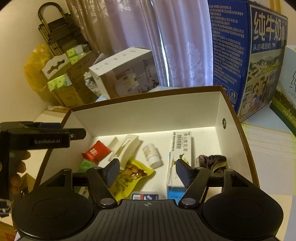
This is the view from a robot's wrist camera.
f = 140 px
What is the depth value of the candy @ column 96, row 152? Answer in cm. Answer in a sentence.
The camera's distance to the candy @ column 96, row 152 comes out to 31.3 cm.
Would the small white bottle @ column 152, row 154 make it through a 6 cm-wide passage? (Y/N)
Y
Length of the small white bottle @ column 152, row 154 (longest side)? Answer in cm. Answer in a sentence.
Judging from the image, the small white bottle @ column 152, row 154 is about 5.7 cm long.
